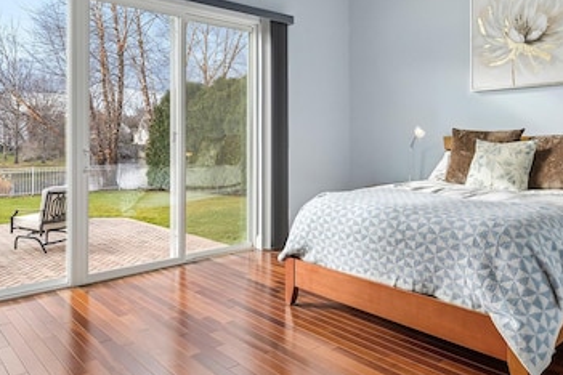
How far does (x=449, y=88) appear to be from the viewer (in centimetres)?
435

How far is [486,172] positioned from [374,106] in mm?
1906

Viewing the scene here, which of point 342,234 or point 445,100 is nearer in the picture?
point 342,234

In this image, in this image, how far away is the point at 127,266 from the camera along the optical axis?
3832 mm

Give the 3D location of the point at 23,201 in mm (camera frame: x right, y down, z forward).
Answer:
(-1811, 80, 3378)

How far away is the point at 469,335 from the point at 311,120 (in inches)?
124

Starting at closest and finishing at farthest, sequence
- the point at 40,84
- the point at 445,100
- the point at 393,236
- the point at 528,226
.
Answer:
the point at 528,226 < the point at 393,236 < the point at 40,84 < the point at 445,100

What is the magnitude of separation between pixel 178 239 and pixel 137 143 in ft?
2.95

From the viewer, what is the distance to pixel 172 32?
3911mm

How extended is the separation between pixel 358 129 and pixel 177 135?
2.18 meters

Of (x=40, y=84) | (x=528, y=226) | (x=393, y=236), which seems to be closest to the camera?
(x=528, y=226)

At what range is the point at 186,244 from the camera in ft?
13.8

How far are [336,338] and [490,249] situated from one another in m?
0.99

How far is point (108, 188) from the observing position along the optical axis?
3678 millimetres

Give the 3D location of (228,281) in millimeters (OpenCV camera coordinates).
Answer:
(-396, 690, 3670)

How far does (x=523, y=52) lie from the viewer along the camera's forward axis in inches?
149

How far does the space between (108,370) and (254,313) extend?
96cm

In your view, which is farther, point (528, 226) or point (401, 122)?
point (401, 122)

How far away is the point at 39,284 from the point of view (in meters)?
3.45

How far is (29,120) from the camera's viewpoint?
10.9 ft

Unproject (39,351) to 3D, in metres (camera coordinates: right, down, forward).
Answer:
(-1.23, 0.82, 2.52)

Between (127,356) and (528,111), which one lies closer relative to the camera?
(127,356)

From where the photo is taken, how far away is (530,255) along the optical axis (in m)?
2.03
